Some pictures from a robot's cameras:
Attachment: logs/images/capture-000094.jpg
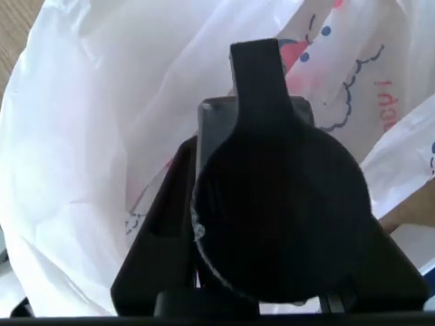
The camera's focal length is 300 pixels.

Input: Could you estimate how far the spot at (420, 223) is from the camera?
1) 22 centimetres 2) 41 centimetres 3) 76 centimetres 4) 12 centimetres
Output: 1
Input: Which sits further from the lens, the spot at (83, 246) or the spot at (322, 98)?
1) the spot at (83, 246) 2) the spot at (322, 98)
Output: 2
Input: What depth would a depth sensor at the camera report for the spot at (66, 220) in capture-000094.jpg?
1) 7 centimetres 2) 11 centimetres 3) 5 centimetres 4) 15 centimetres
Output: 4
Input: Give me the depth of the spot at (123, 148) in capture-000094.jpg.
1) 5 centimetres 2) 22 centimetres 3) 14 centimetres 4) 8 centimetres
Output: 2
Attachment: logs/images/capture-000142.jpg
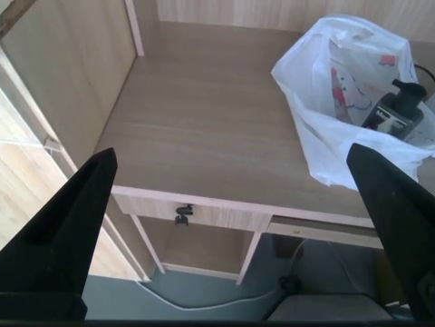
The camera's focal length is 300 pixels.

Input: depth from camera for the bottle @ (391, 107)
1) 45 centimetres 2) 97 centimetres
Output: 1
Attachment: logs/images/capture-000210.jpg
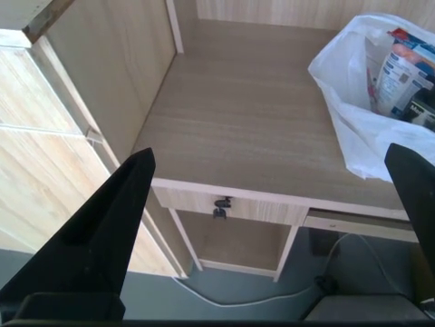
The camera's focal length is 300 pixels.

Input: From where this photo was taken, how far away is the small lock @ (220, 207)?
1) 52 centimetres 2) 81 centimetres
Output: 1
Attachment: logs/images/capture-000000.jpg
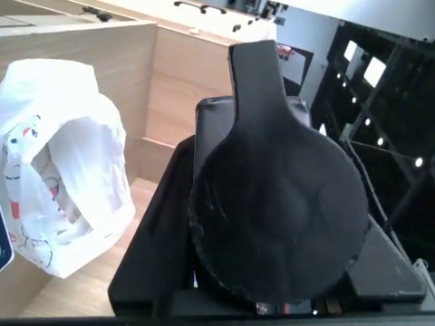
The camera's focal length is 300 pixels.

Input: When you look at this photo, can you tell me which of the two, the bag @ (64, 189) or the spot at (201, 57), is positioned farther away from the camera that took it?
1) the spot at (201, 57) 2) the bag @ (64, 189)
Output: 1
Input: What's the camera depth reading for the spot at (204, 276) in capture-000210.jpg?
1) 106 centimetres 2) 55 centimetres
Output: 1
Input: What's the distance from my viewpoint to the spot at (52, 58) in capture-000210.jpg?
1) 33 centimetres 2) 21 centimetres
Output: 1
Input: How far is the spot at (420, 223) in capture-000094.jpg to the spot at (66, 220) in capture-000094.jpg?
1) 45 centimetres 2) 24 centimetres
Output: 2
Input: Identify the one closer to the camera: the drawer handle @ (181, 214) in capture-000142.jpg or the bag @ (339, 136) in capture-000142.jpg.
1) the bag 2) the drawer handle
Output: 1
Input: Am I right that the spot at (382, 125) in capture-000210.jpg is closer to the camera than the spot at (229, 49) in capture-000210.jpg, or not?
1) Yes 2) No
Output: 1
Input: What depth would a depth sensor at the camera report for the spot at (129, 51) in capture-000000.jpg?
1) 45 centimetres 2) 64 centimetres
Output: 2
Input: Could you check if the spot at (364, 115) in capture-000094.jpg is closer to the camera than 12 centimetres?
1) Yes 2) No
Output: 2
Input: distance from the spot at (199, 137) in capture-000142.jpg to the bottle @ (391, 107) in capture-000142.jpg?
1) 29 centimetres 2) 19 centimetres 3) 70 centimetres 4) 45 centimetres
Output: 1
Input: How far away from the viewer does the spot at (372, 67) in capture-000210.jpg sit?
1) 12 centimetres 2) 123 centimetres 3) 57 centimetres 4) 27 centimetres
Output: 3
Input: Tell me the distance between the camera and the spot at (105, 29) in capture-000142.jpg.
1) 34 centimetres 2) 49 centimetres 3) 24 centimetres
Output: 2
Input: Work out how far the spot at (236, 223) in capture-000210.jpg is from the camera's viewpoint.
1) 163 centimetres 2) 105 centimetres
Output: 2
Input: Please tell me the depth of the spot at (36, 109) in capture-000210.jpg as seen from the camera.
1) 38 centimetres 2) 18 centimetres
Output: 1
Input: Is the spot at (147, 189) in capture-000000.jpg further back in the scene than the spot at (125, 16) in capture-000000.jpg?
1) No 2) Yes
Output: 2
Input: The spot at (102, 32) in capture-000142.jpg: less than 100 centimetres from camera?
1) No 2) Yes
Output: 2
